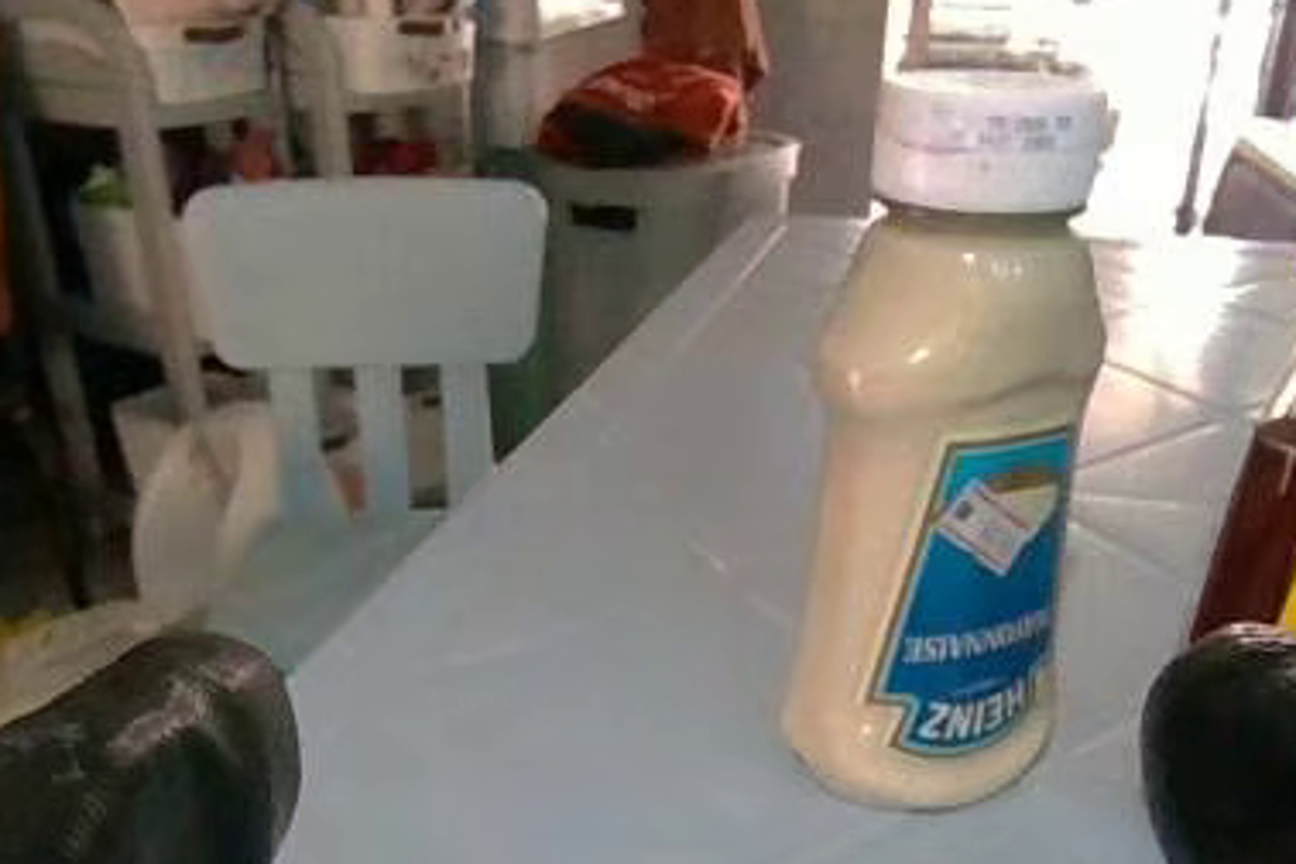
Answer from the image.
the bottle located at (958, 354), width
Something like 47 mm.

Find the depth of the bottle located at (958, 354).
Somewhere near 243 mm.

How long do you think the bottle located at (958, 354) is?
Around 138 mm long.

